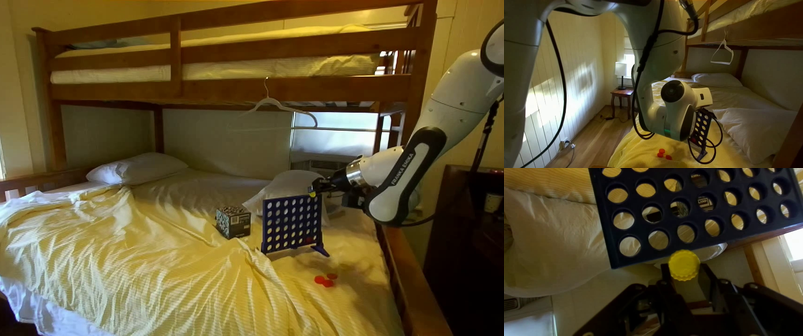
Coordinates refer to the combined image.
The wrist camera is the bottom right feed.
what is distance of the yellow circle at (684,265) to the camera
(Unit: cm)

16.8

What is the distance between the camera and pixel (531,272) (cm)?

43.1

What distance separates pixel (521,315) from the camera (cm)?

101.3

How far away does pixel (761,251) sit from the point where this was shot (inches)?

71.3

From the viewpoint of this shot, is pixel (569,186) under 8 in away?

No.

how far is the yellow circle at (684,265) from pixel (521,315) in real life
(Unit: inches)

48.2

